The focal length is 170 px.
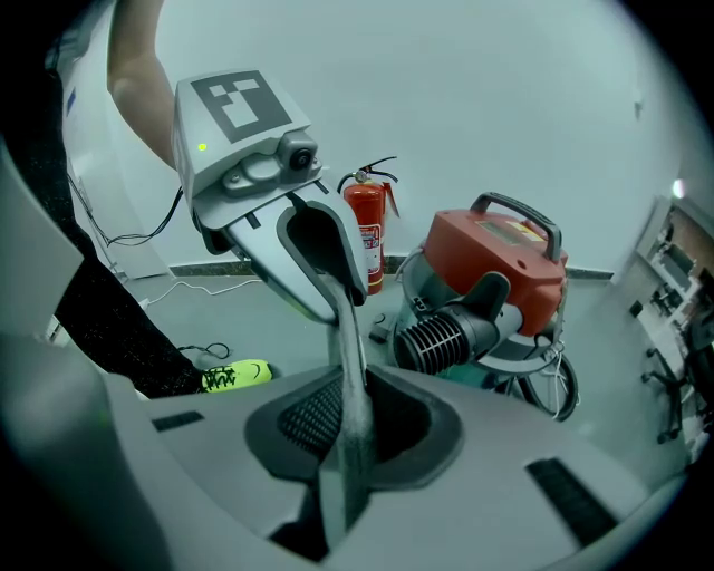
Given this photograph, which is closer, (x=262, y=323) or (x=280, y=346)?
(x=280, y=346)

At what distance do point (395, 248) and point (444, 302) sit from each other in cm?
52.1

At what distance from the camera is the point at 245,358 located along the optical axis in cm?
48.9

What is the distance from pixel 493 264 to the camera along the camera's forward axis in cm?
13.5

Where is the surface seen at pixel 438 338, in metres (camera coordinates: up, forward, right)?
(-0.048, 0.132, 0.071)

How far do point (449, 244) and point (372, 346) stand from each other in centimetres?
43.4

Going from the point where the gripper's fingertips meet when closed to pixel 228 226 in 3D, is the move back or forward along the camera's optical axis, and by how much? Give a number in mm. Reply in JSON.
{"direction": "back", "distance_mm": 22}

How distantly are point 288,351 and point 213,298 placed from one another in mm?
556

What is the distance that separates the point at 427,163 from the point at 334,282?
560mm

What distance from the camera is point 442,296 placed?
7.88 inches

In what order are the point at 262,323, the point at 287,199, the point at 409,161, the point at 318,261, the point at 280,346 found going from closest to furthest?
1. the point at 287,199
2. the point at 318,261
3. the point at 409,161
4. the point at 280,346
5. the point at 262,323

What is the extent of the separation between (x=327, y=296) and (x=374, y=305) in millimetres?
554

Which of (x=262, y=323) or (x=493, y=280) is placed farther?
(x=262, y=323)

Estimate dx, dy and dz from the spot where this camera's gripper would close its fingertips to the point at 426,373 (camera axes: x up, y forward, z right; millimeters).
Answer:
(-21, 15, 64)

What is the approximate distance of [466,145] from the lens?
1.290ft

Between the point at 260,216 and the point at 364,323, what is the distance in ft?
1.779

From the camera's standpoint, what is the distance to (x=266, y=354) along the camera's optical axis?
50.7 cm

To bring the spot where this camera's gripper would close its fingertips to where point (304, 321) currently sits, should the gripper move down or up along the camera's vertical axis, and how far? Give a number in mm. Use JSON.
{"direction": "down", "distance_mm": 93}

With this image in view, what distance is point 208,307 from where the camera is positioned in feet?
2.156

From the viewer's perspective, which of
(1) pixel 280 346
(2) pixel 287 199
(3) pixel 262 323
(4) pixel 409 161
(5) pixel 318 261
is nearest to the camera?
(2) pixel 287 199

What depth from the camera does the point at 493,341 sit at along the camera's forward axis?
13.5 centimetres

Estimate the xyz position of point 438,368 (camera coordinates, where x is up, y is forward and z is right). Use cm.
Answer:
(-7.3, 12.6, 7.0)

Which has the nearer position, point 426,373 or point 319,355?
point 426,373

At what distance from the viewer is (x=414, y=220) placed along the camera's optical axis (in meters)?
0.596

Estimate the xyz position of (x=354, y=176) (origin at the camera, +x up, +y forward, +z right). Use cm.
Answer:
(31.5, 44.7, -0.7)

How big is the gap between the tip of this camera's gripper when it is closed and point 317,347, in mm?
473

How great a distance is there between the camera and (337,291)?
13.3 centimetres
